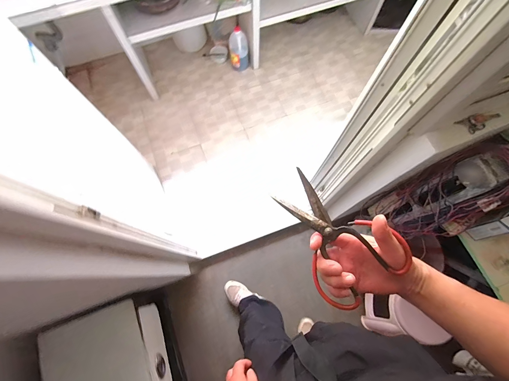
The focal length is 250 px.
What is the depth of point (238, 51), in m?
1.615
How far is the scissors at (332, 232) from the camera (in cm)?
35.8
